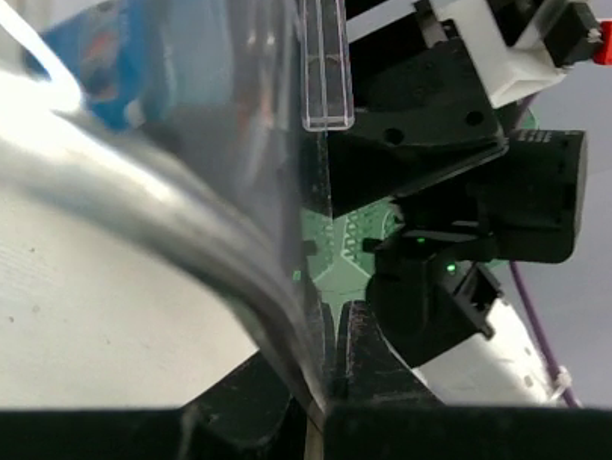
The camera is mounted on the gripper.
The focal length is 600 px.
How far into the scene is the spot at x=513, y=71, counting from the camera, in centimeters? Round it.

25 centimeters

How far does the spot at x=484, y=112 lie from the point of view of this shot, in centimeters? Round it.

23 centimeters

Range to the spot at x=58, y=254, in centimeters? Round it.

48 centimeters

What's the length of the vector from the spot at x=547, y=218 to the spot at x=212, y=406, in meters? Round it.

0.26 meters

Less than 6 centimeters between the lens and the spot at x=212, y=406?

No

